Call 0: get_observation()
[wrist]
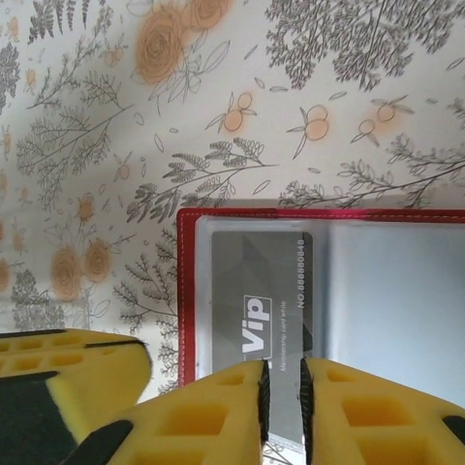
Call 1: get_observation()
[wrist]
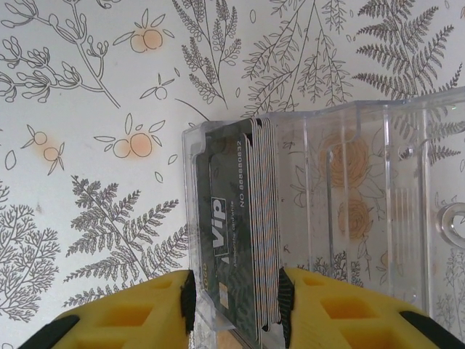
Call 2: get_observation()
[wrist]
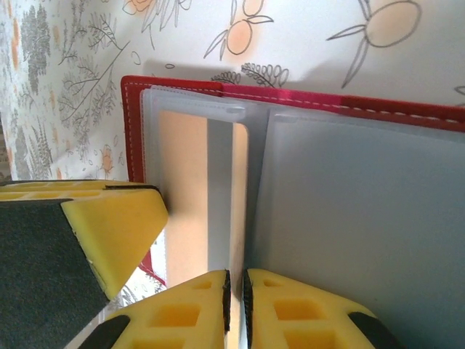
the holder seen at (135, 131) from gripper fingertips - 86 mm
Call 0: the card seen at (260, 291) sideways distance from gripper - 10 mm to the left
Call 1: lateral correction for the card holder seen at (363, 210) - right
